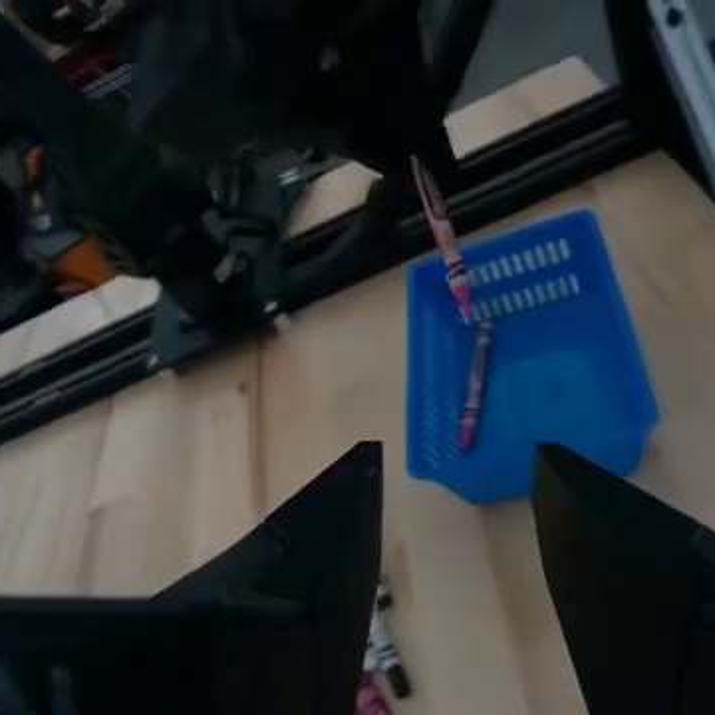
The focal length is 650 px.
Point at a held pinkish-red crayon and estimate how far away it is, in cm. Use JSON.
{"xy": [437, 219], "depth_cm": 31.7}
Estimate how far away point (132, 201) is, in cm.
42.4
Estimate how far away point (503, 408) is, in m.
0.370
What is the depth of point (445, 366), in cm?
37.7
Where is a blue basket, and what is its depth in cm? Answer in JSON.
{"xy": [531, 358], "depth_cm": 38.3}
